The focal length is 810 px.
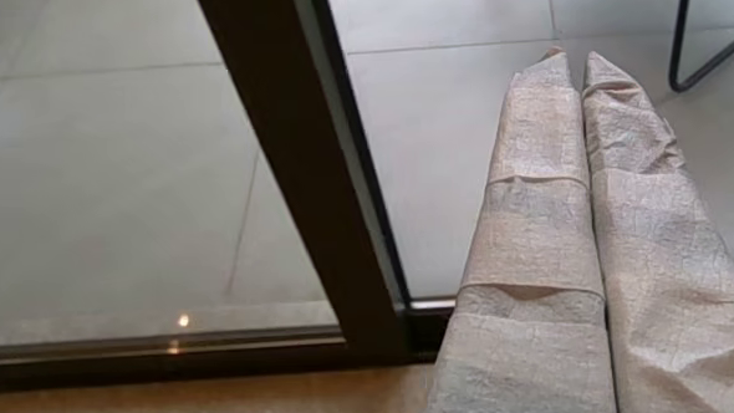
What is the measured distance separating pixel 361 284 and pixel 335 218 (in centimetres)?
15.1

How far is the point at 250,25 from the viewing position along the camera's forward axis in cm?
76.8

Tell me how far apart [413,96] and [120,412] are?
0.72 m

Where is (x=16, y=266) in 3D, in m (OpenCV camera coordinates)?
(-0.587, 0.102, 1.538)

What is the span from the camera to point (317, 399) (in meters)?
1.28

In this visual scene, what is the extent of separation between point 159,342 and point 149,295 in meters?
0.15

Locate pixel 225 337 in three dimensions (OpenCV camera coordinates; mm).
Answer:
(-201, 199, 1303)

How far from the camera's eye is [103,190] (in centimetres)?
159.8

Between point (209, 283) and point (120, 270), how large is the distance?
164 mm

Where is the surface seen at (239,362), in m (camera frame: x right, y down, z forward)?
(-0.181, 0.237, 1.305)

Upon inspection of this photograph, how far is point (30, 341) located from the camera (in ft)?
4.66

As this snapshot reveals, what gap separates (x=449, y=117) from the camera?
1.52m

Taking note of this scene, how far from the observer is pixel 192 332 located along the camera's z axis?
1.36m

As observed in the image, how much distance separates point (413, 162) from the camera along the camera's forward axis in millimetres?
1491

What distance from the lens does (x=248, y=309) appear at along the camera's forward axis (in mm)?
1383

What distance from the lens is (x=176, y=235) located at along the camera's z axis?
4.933ft
